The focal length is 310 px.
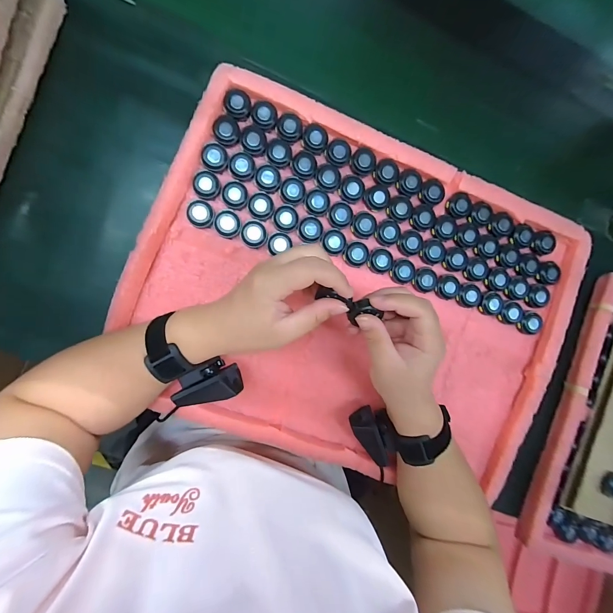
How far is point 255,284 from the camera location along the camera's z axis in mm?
230

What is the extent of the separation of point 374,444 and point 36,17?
55.8 cm

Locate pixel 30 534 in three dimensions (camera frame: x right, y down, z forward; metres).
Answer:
(-0.159, 0.131, 0.179)

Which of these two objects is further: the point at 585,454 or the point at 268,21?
the point at 268,21

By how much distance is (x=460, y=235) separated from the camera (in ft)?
1.246

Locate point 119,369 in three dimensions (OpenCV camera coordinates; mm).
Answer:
(-174, 59, 290)

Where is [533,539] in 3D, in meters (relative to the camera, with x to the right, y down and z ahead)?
(0.302, 0.310, 0.415)

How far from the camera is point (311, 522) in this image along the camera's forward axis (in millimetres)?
274

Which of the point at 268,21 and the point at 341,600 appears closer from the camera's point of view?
the point at 341,600

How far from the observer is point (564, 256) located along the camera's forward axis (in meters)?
0.409

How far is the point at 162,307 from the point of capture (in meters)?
0.351

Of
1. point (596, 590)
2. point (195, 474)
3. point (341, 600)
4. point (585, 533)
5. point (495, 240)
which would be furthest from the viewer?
point (596, 590)

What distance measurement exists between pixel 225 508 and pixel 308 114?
1.289 feet

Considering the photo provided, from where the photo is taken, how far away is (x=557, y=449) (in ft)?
1.365

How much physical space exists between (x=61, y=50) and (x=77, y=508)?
446 millimetres

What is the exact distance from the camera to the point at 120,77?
0.352 meters

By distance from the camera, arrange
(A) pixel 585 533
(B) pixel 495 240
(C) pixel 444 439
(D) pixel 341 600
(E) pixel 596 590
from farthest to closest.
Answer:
(E) pixel 596 590
(A) pixel 585 533
(B) pixel 495 240
(C) pixel 444 439
(D) pixel 341 600

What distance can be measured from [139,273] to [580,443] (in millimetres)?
585

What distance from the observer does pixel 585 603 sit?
0.778 meters

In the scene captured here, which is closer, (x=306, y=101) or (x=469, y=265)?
(x=306, y=101)

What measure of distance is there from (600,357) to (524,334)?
11.3cm

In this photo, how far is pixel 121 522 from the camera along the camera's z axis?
21.4 cm

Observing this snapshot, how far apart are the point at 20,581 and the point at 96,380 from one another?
157 mm
